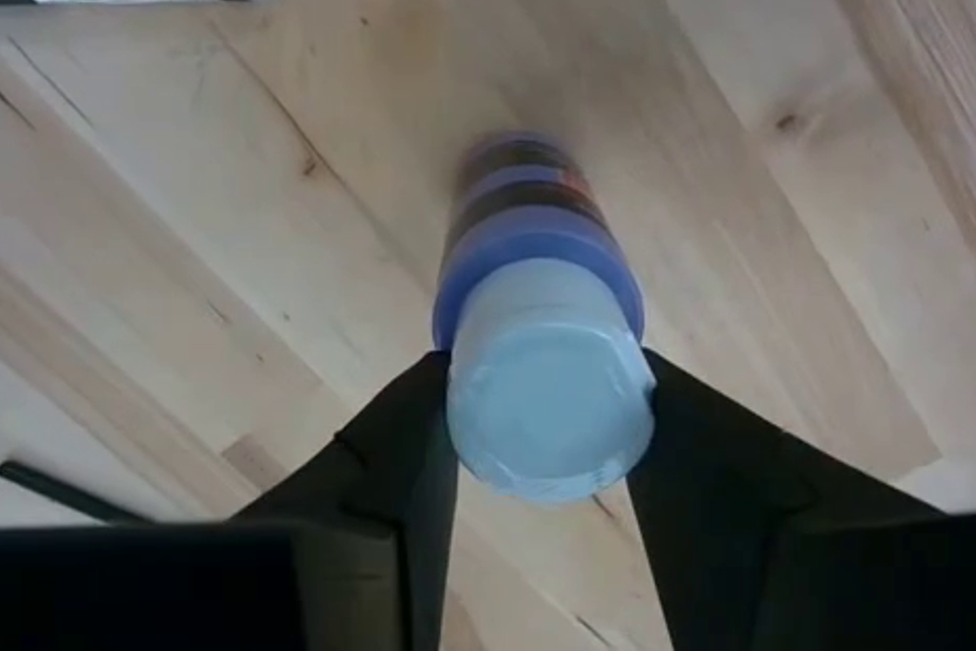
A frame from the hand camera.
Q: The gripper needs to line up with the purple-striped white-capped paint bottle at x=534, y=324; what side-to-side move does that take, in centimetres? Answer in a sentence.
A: I need to move sideways to line up with the purple-striped white-capped paint bottle at x=534, y=324, and the move is 0.5cm to the left.
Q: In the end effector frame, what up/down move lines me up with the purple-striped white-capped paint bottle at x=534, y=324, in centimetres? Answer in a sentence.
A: The TCP, moving up or down in the tool frame to center on the purple-striped white-capped paint bottle at x=534, y=324, needs to go 1.9cm up.
